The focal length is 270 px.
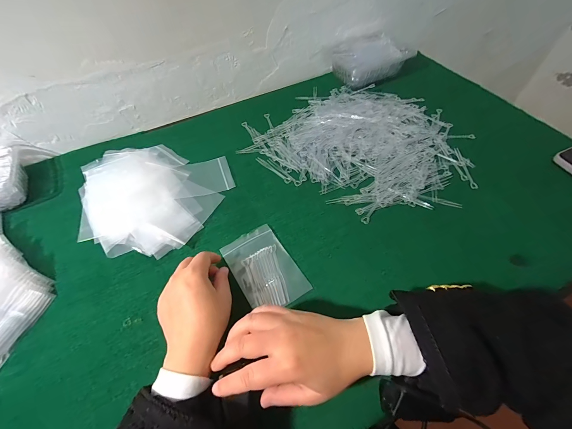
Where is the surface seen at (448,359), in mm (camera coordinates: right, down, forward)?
(143, 128, 236)

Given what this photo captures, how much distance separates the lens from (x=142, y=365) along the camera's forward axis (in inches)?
12.50

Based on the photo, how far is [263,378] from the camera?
0.742ft

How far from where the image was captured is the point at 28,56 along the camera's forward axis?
64.6 centimetres

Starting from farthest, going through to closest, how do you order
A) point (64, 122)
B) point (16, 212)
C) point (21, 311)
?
point (64, 122) → point (16, 212) → point (21, 311)

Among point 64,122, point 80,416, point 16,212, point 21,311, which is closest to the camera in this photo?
point 80,416

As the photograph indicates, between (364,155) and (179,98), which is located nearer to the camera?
(364,155)

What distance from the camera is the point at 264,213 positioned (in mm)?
434

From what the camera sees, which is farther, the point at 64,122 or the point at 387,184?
the point at 64,122

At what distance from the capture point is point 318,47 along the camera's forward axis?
1.986 feet

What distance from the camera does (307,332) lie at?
0.250m

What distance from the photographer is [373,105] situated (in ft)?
1.804

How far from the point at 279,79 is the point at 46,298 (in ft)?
1.923

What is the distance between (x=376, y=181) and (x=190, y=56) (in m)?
0.414

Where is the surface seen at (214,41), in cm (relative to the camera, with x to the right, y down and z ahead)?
(-13.3, -32.5, 50.3)

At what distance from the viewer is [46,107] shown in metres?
0.460

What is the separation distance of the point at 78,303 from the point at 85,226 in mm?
116

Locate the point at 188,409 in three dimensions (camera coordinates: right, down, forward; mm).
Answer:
(-83, 166, 229)

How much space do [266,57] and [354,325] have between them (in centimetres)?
54.9

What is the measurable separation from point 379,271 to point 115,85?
1.798 feet

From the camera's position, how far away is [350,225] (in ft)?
1.353

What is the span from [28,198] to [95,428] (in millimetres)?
393

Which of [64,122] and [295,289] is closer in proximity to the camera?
[295,289]
